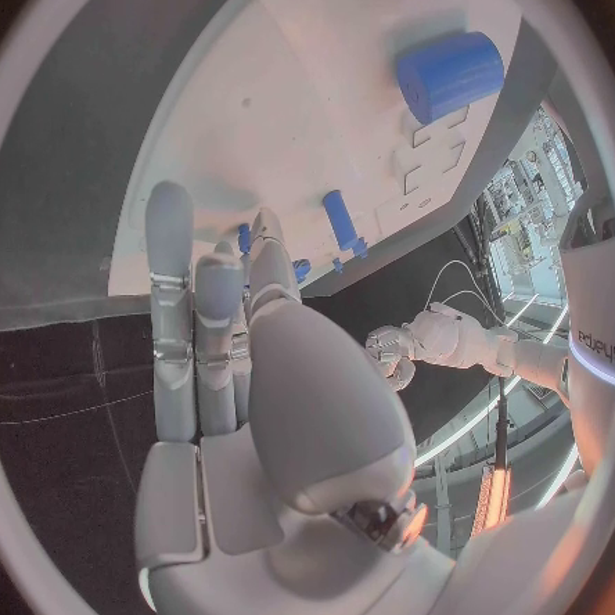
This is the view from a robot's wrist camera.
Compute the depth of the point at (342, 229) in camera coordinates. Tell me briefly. Roughly 5.4 inches from the viewpoint.
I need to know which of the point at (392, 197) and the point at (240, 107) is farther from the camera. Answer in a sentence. I think the point at (392, 197).
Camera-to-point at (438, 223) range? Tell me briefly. Approximately 17.4 inches.
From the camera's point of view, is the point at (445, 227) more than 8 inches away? Yes.
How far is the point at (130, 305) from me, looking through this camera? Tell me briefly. About 7.3 inches.
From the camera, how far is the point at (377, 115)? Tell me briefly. Roughly 3.7 inches.
